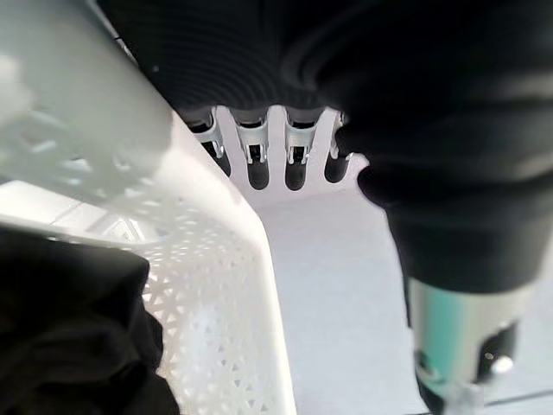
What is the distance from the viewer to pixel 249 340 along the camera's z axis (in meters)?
0.18

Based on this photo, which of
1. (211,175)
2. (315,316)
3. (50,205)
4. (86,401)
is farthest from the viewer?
(315,316)

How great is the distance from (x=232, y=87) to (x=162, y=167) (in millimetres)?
33

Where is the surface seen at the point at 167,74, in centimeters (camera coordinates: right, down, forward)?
(-3.1, -4.0, 7.2)

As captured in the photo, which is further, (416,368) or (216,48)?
(416,368)

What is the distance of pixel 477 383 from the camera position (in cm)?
8.0

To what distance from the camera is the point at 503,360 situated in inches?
2.84

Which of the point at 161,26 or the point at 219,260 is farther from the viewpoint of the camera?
the point at 219,260

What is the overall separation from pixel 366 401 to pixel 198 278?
426 millimetres

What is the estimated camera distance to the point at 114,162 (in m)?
0.07

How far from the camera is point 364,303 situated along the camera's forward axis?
60.3 cm

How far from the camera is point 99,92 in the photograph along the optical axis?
0.195 feet

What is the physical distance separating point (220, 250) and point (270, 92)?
0.417 feet

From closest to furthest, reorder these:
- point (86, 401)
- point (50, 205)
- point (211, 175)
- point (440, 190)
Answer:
point (440, 190), point (86, 401), point (211, 175), point (50, 205)

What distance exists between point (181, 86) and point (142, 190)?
0.03 m

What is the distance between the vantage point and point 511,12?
3.6 cm

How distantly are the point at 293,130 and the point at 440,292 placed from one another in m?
0.10

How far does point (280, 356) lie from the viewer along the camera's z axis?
18.3 centimetres

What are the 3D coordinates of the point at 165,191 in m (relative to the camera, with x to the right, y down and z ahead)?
(-0.041, -0.011, 0.093)

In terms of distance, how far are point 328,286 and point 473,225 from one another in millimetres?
640

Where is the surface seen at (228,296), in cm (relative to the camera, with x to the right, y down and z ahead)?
(-3.8, 5.2, 19.1)

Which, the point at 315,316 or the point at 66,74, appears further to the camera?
the point at 315,316

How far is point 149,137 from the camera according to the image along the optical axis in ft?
0.25
